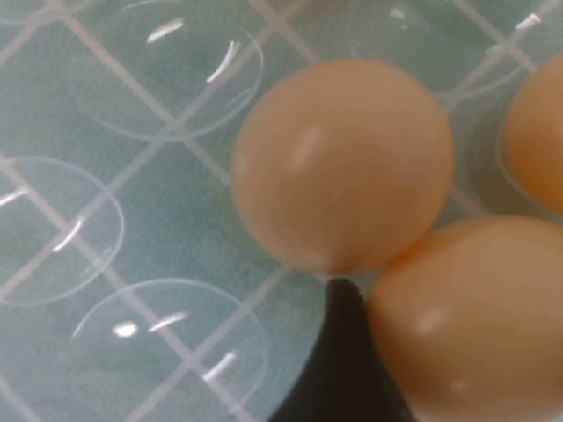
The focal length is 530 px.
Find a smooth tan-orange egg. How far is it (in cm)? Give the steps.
Pixel: (343, 158)
Opposite edges: (232, 166), (452, 166)
Size in the image = 452 - 232 = 220 px
True size ≈ 4.4 cm
Distance from the camera = focal length × true size / size in the image = 530 × 4.4 / 220 = 10.6 cm
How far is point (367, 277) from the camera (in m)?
0.130
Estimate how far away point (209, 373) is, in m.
0.135
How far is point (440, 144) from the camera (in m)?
0.100
